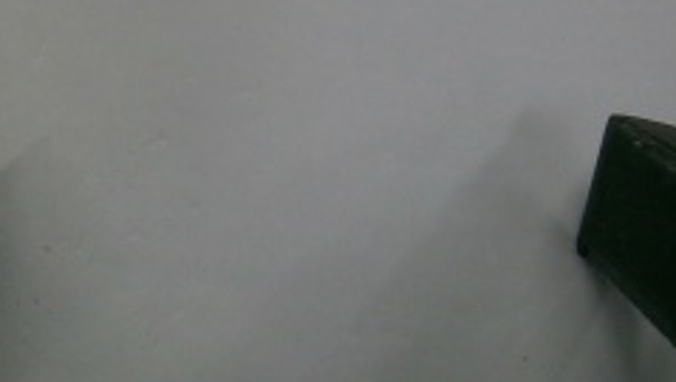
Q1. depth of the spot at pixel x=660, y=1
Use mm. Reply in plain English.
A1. Looks like 127 millimeters.

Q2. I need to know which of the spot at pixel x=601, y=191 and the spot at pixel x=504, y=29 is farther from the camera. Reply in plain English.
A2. The spot at pixel x=504, y=29 is the more distant one.

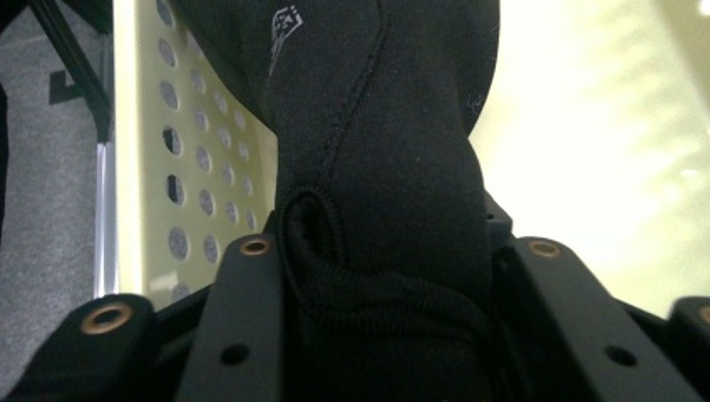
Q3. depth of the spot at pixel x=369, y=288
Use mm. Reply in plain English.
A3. Looks like 63 millimeters.

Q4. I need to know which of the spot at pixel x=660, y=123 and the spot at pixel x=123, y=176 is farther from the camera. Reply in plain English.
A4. The spot at pixel x=660, y=123 is the more distant one.

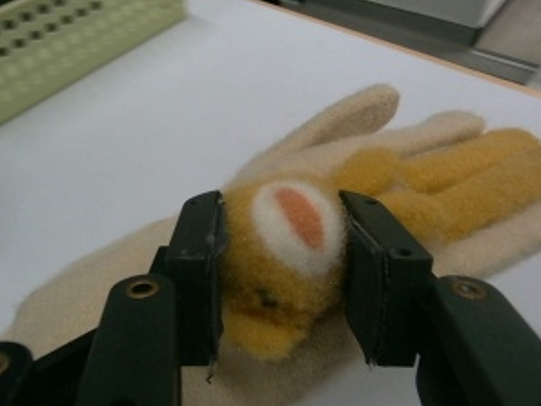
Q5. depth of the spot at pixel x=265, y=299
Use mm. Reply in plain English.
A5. Looks like 86 millimeters.

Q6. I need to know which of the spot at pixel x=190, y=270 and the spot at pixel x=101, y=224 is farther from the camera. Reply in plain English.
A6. The spot at pixel x=101, y=224 is the more distant one.

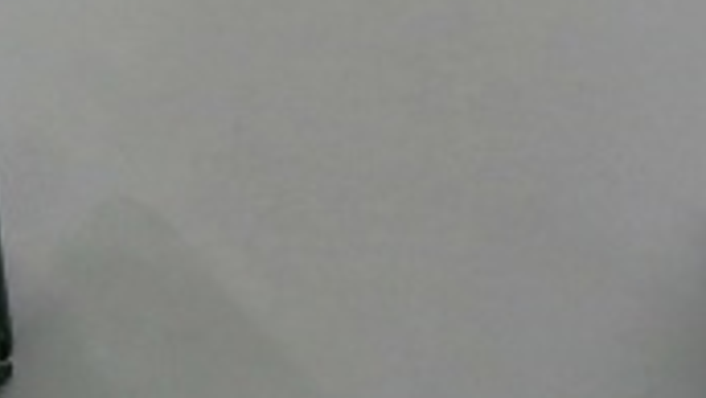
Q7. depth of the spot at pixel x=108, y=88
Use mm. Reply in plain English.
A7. Looks like 113 millimeters.

